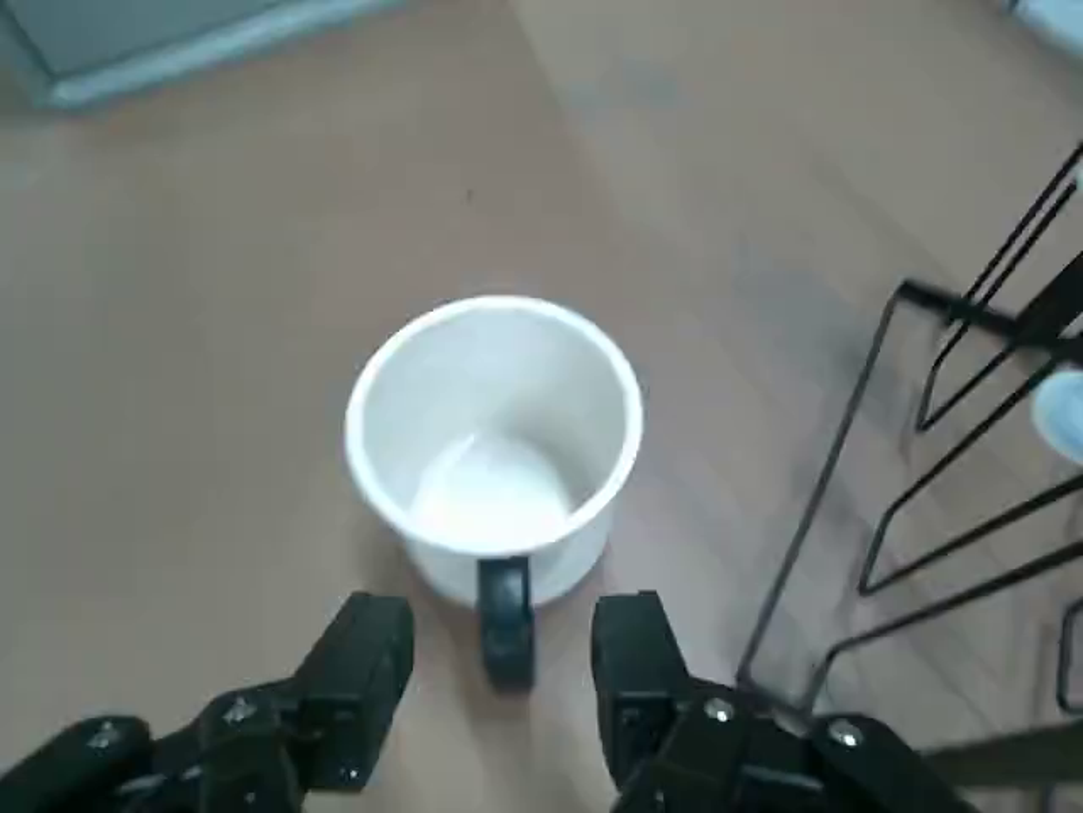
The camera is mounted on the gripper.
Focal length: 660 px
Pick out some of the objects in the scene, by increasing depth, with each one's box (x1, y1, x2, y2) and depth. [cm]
- white mug: [345, 296, 643, 689]; 29.6 cm
- black wire rack: [736, 142, 1083, 720]; 31.5 cm

